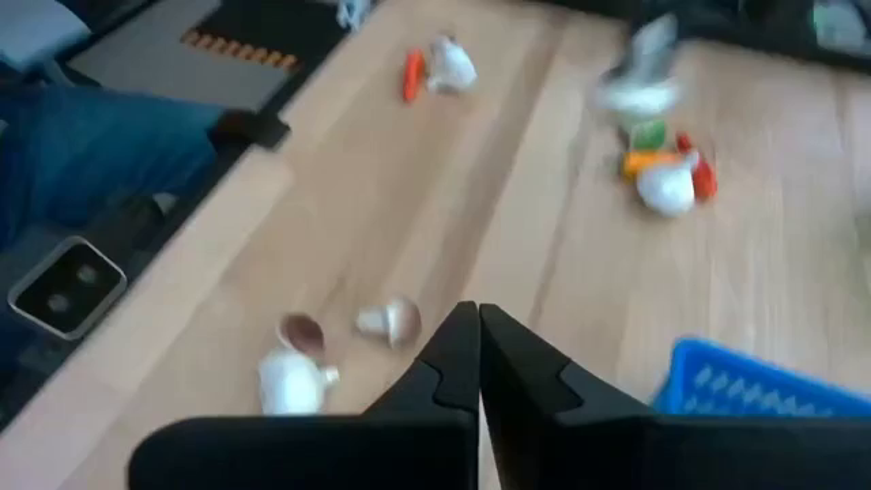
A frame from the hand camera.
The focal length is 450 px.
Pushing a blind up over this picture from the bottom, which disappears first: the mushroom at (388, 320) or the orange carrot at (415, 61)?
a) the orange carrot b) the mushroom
b) the mushroom
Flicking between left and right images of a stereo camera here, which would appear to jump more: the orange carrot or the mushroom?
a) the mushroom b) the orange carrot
a) the mushroom
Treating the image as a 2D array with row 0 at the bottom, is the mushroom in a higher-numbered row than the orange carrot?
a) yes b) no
b) no
